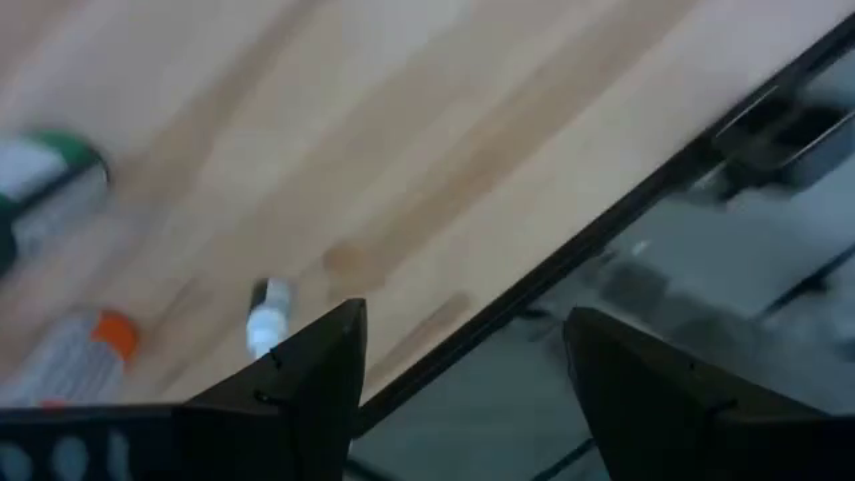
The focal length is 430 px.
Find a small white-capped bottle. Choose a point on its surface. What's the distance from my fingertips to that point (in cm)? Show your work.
Where the fingertips would meet: at (471, 320), depth: about 11.0 cm
Small white-capped bottle: at (271, 291), depth: about 22.1 cm
Forward = object depth - fingertip depth = 22.1 - 11.0 = 11.1 cm
Right of the fingertips: about -9.2 cm
Down from the fingertips: about 0.5 cm
Total distance = sqrt(forward^2 + right^2 + down^2) = sqrt(11.1^2 + (-9.2)^2 + 0.5^2) = 14.4 cm
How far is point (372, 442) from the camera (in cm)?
75.1
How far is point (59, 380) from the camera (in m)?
0.169
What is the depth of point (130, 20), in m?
0.160
